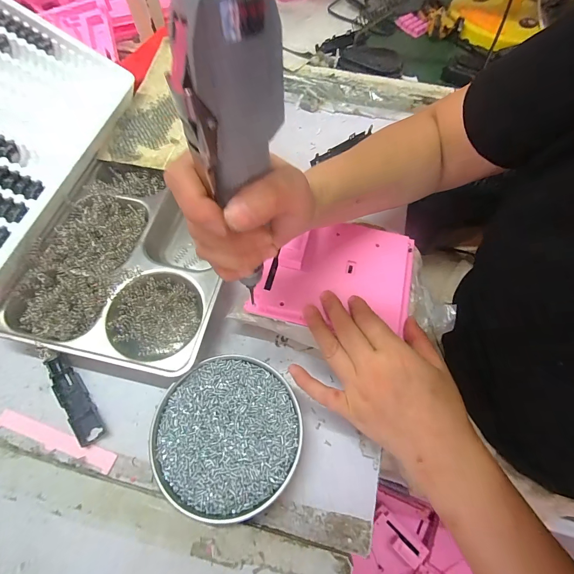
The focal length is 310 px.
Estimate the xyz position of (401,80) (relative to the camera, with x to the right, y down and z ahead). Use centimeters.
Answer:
(19.6, -35.6, 53.5)

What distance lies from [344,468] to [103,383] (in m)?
0.258

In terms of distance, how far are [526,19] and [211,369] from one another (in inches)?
34.36

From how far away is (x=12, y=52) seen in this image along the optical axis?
383 mm

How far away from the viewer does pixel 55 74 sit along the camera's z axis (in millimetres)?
404

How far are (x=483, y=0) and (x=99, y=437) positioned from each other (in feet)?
3.307

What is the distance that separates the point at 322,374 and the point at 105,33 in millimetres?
665

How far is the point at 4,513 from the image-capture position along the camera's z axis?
0.267m

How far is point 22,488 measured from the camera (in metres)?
0.275

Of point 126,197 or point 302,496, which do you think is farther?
point 126,197

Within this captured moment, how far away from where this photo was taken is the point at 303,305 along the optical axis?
309mm

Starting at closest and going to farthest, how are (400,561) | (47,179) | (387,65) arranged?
(47,179) < (387,65) < (400,561)

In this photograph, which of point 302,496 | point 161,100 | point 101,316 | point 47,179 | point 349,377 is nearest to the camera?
point 349,377

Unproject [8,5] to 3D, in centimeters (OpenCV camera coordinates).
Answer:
(-34.6, -35.1, 38.7)

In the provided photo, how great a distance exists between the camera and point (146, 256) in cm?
35.5

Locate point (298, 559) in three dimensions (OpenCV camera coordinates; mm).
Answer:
(10, 224, 256)

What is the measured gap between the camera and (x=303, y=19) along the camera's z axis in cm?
62.7

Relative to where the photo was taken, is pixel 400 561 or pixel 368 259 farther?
pixel 400 561

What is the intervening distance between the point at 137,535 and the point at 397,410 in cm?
24.2

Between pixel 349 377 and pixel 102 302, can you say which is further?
pixel 102 302

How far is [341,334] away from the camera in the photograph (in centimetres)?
27.1

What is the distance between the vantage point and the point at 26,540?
0.260 metres

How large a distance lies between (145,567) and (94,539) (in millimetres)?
50
